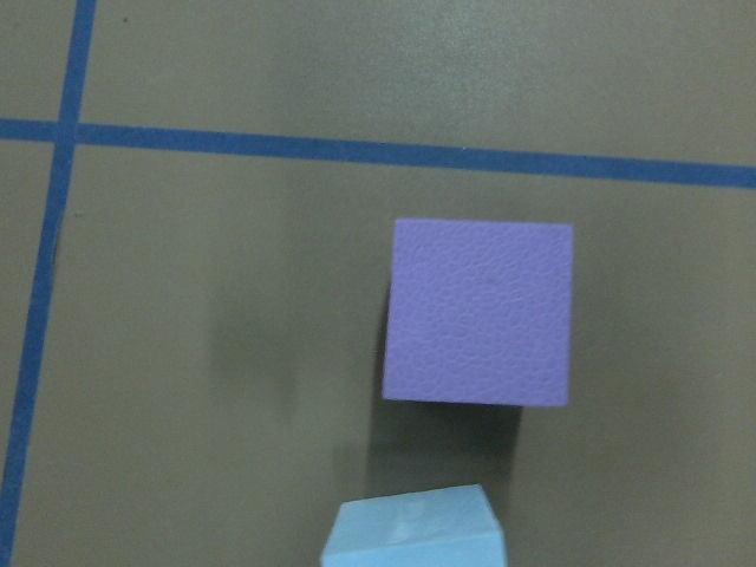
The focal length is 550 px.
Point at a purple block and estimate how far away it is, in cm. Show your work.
Location: (478, 312)
Opposite edges: (389, 308), (571, 316)
Span in pixels = sqrt((571 - 389)**2 + (316 - 308)**2) = 182 px
Physical span ~ 6.1 cm
Depth = focal length * physical span / span in pixels = 550 * 6.1 / 182 = 18.4 cm
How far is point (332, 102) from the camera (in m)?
0.254
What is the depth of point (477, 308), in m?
0.183
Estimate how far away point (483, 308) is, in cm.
18.3
